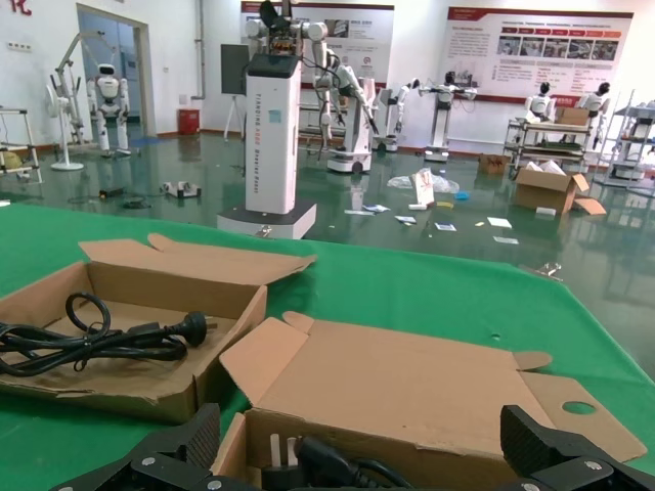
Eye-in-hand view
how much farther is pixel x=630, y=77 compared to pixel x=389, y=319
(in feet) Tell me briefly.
17.7 feet farther.
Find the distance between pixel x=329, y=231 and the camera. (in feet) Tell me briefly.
10.9 feet.
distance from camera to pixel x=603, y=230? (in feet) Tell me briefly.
12.5 feet, roughly.
